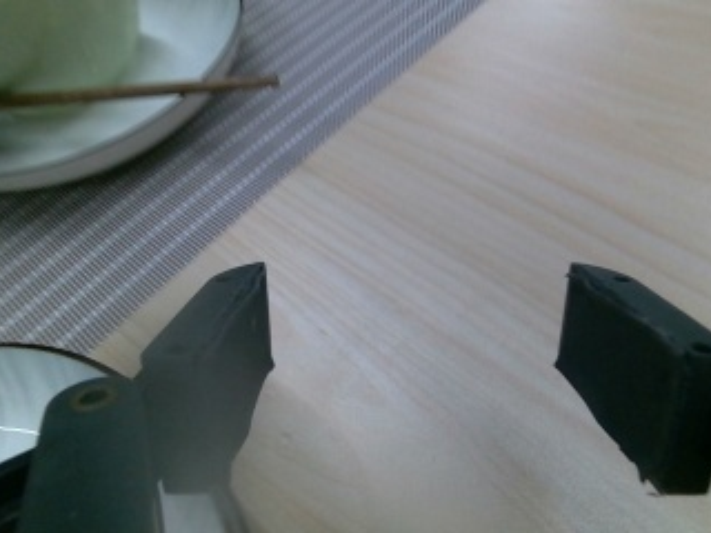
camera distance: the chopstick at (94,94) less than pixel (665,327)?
no
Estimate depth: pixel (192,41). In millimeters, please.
about 265mm
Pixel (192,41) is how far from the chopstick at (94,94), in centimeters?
about 8.0cm
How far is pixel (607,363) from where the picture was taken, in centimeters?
about 8.2cm
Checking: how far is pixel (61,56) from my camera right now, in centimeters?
about 21.1cm
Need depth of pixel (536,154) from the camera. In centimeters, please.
about 19.9cm
